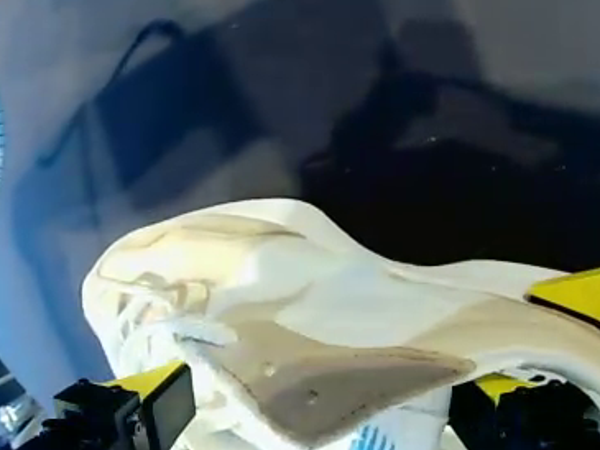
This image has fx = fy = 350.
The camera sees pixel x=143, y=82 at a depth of eight inches.
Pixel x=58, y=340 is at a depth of twelve inches.
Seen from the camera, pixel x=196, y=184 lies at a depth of eight inches.
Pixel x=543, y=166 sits five inches from the camera.
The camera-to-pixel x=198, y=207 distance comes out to eight inches.
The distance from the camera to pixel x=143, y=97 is eight inches.
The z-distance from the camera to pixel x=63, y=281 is eleven inches.
